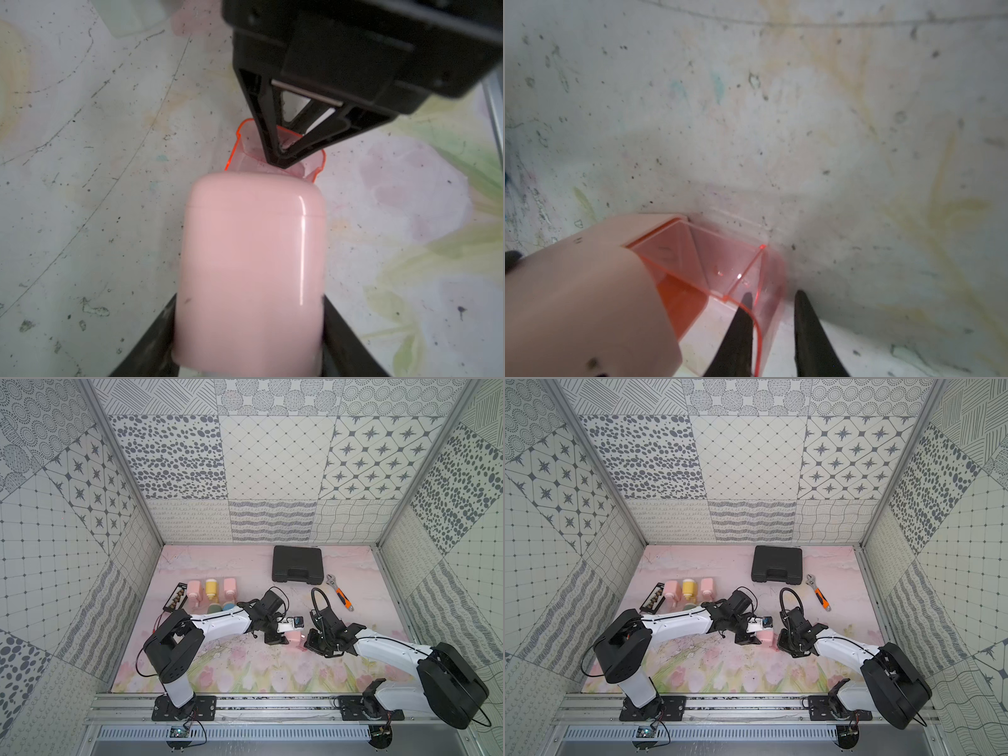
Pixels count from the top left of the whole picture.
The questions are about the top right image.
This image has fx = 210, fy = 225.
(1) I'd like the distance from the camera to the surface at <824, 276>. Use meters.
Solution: 0.086
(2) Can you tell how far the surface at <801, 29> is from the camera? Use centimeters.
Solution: 6.2
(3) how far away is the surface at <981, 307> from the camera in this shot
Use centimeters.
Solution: 6.1
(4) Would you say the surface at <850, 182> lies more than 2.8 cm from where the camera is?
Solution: yes
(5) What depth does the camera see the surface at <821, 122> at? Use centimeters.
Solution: 6.7
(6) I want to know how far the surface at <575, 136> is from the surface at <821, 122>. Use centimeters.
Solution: 15.5
